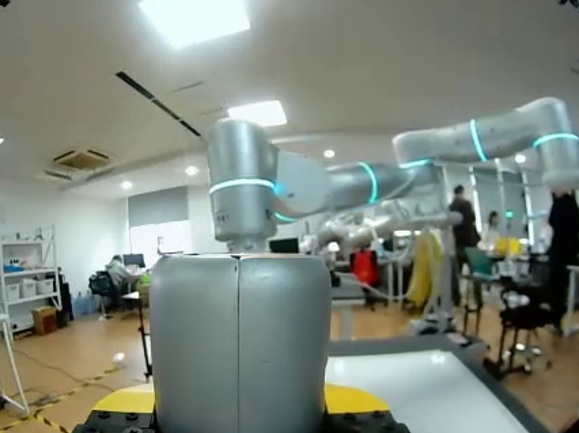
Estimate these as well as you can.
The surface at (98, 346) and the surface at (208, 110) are 306.3 centimeters apart.
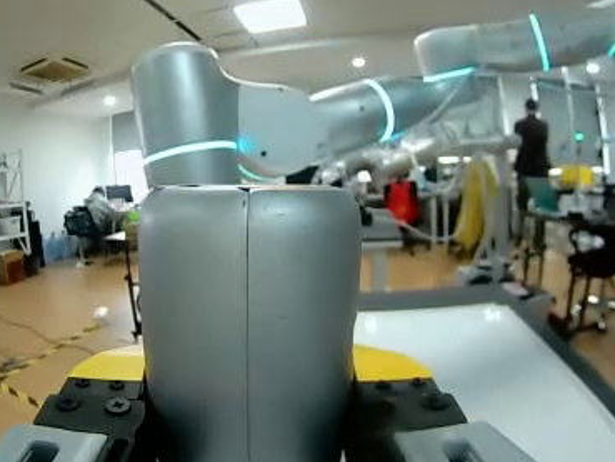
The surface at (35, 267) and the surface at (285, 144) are 492.0 centimeters apart.
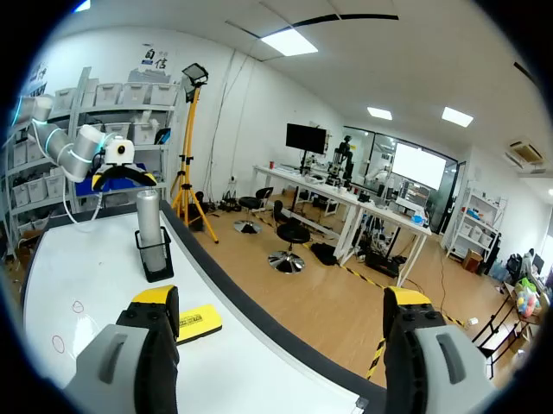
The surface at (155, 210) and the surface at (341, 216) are 367.3 centimeters apart.
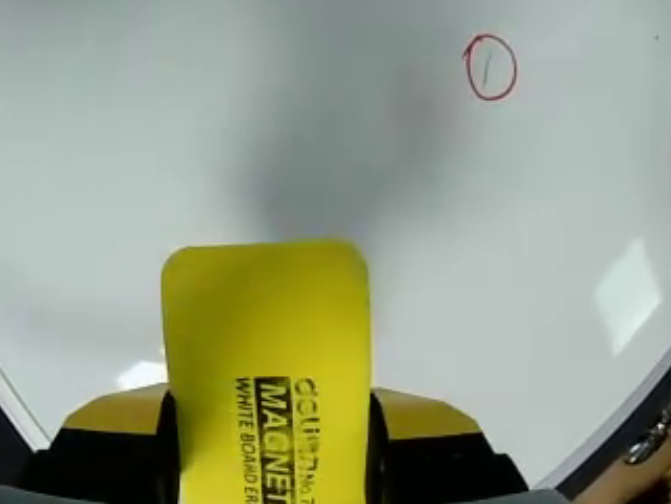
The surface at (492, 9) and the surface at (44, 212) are 28.1 centimeters apart.
